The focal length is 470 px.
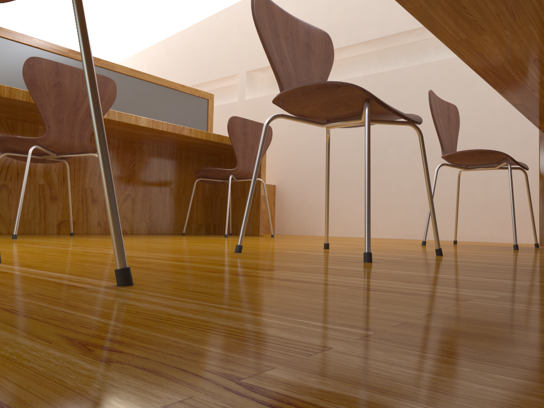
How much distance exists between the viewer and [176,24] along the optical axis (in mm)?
5165

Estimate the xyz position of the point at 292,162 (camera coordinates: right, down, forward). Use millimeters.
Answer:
(169, -341, 3903)

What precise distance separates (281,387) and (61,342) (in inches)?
5.5

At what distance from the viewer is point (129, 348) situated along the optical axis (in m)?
0.26

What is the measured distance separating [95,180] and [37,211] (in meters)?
0.36

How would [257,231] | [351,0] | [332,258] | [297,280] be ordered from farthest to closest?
[351,0] → [257,231] → [332,258] → [297,280]

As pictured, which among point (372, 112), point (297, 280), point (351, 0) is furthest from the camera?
point (351, 0)

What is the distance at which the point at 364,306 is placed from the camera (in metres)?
0.41

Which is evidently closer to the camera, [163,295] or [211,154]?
[163,295]

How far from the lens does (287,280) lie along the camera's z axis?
1.98 feet

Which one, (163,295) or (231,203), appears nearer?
(163,295)

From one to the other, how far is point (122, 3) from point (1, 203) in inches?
173

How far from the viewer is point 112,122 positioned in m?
2.32

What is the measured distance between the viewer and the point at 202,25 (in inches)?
185

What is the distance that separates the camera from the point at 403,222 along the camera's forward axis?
3.27 metres

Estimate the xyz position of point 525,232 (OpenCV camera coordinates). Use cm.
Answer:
(150, 17, 278)

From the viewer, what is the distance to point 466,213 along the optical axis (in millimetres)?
3001

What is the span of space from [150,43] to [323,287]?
5.48 metres

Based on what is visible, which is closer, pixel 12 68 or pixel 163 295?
pixel 163 295

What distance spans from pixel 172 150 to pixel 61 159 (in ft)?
3.35

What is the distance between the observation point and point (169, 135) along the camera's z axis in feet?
8.55

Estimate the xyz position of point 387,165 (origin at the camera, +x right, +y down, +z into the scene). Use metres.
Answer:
(0.82, -0.28, 3.37)

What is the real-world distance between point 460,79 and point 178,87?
1.86 meters
